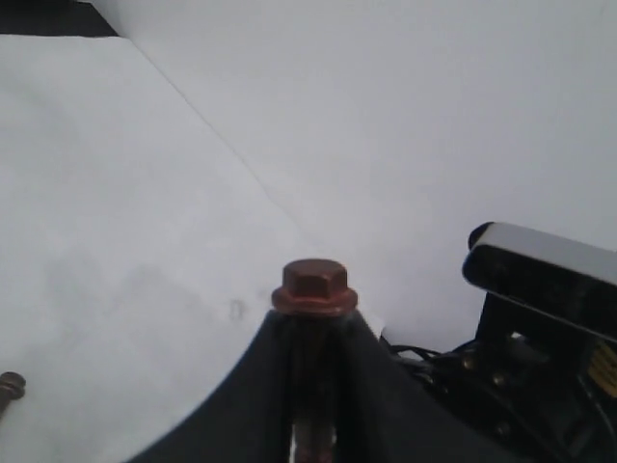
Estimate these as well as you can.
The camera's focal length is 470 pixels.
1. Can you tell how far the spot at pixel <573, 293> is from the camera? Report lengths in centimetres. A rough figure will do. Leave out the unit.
19
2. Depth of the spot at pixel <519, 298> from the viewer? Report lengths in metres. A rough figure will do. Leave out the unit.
0.20
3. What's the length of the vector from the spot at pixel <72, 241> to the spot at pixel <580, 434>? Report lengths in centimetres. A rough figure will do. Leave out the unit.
39
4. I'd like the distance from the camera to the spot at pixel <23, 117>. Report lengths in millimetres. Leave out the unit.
464
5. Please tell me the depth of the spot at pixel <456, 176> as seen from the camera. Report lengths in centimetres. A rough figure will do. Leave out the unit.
58
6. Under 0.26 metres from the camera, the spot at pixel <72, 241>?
nope
